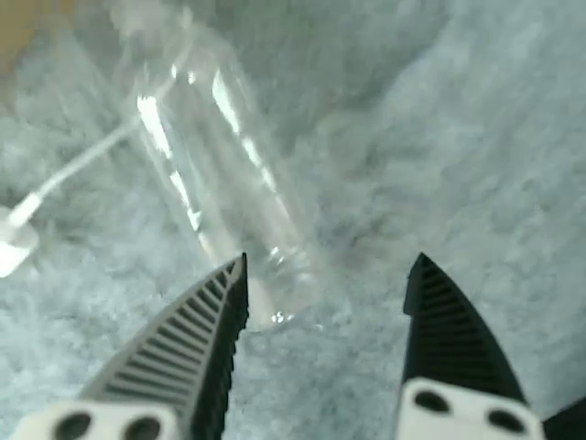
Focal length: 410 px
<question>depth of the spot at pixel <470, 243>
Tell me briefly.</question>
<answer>It's 15.9 cm away.</answer>
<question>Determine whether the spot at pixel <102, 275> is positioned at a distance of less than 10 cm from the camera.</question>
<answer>nope</answer>
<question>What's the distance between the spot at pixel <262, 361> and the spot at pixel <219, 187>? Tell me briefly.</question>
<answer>That's roughly 8.1 cm.</answer>
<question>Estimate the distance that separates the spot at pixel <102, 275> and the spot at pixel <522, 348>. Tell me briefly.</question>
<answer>17.8 cm or so.</answer>
